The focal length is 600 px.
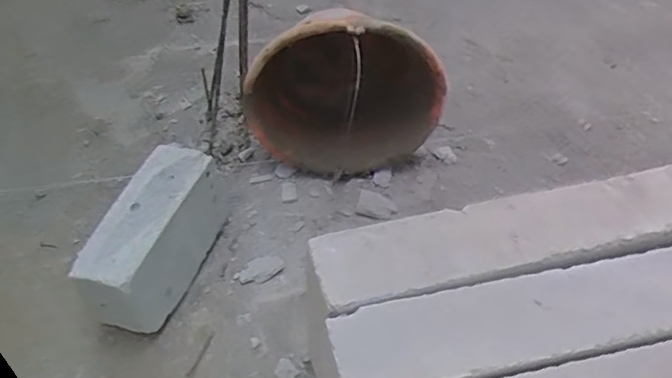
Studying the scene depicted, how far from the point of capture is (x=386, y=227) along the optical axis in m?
0.537

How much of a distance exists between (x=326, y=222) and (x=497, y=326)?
0.363 m

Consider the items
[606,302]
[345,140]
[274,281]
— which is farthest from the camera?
[345,140]

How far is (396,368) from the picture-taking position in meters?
0.445

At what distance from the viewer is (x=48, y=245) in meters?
0.751

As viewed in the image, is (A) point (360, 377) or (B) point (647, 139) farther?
(B) point (647, 139)

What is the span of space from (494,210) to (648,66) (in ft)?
2.345

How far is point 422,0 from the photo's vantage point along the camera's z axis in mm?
1417

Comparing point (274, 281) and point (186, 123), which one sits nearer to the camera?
point (274, 281)

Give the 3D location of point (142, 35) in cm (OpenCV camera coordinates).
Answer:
(-34.1, -27.1, 106.2)

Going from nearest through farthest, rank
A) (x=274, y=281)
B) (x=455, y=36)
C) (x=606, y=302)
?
(x=606, y=302), (x=274, y=281), (x=455, y=36)

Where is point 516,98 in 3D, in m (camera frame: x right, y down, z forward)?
(0.302, -0.151, 1.009)

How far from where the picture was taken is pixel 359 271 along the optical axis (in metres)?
0.501

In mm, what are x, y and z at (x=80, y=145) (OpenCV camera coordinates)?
(-371, -63, 874)

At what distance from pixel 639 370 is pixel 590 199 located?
0.581ft

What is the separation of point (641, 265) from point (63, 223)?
66.6 centimetres

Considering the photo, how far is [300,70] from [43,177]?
1.267 ft

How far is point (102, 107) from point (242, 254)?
37.3 centimetres

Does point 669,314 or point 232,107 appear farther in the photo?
point 232,107

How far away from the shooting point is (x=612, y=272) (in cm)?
51.2

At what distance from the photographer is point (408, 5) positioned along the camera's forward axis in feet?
4.588

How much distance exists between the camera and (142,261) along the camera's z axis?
613 mm

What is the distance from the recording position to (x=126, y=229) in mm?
637
